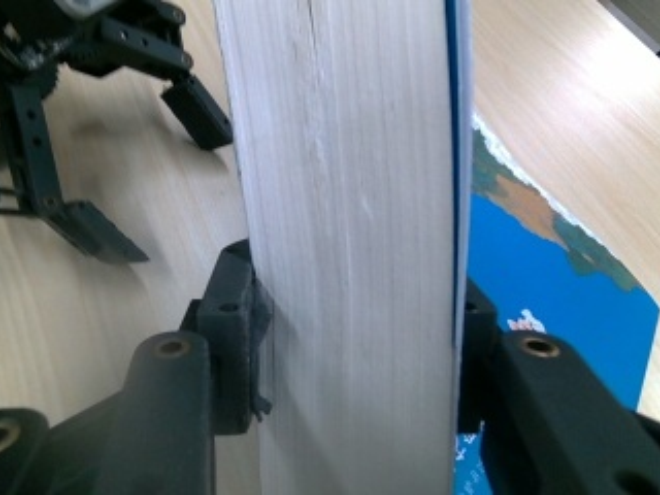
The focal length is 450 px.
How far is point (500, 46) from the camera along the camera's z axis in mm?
384

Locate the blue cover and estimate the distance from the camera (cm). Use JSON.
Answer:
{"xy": [566, 279], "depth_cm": 27.3}

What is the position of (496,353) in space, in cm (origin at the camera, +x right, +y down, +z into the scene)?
(2.7, 1.8, 7.7)

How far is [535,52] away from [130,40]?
33.8 cm

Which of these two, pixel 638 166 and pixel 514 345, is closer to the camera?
pixel 514 345

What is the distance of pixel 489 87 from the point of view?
1.152 ft

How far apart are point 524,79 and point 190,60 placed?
0.889 ft

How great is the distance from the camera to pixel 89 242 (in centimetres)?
18.2

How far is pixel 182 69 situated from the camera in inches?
8.60

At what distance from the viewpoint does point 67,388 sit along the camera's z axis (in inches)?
6.90

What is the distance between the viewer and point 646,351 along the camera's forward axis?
26.3 centimetres

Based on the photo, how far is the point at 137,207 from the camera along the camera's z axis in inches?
8.80

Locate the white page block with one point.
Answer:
[349, 186]

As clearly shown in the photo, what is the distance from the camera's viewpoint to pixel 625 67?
1.373ft

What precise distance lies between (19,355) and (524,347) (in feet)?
0.632

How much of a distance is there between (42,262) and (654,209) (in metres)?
0.385

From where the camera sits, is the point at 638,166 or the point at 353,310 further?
the point at 638,166

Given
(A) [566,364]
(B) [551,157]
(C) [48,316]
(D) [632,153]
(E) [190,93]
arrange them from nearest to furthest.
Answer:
(A) [566,364] → (C) [48,316] → (E) [190,93] → (B) [551,157] → (D) [632,153]

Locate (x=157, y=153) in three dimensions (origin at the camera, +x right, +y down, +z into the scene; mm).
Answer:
(-96, -52, 242)
